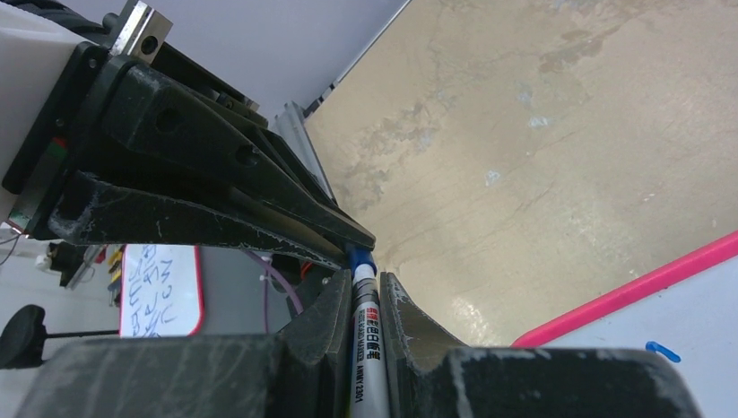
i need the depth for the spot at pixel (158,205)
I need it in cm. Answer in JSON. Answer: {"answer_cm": 12.8}
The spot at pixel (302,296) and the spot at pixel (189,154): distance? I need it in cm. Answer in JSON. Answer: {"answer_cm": 39.8}
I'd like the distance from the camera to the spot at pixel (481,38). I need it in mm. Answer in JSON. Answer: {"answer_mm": 467}
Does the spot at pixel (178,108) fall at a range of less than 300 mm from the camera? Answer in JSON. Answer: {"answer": true}
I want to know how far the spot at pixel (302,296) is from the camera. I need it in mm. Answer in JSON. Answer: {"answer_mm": 502}
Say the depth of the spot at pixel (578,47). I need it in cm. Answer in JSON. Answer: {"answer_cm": 37.9}
